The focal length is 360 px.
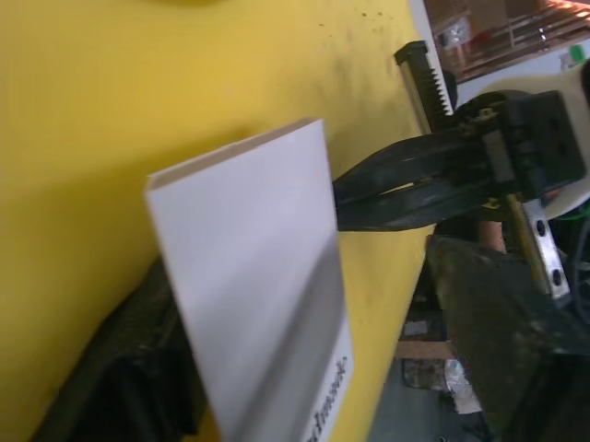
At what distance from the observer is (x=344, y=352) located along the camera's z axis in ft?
0.366

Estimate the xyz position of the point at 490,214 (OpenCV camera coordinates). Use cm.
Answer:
(7.8, -0.3, 14.5)

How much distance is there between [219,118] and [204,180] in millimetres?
45

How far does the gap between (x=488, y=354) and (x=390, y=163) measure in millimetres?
67

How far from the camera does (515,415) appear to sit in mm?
62

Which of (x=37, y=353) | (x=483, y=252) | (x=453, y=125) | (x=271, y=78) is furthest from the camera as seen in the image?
(x=453, y=125)

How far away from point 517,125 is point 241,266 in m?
0.111

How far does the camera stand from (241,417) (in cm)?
6.5

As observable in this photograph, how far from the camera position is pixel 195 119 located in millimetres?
88

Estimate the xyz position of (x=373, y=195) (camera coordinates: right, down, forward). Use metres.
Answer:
(0.025, -0.009, 0.117)

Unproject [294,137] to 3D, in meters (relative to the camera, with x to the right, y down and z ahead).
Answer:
(0.000, -0.018, 0.076)

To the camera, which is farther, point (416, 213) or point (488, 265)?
point (416, 213)

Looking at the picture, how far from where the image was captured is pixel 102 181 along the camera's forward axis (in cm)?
6.8

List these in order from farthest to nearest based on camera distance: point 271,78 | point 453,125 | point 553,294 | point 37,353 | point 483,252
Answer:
1. point 453,125
2. point 553,294
3. point 271,78
4. point 483,252
5. point 37,353

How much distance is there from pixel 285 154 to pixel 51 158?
42 mm

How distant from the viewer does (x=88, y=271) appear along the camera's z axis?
6.4cm

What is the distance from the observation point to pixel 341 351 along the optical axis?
109 millimetres

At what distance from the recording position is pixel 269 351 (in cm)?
6.6

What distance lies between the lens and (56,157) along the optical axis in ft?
0.204

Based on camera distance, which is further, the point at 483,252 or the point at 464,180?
the point at 464,180

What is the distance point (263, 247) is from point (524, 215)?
114 mm

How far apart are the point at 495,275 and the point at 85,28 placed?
0.093 metres

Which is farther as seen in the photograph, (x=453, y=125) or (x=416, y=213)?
(x=453, y=125)
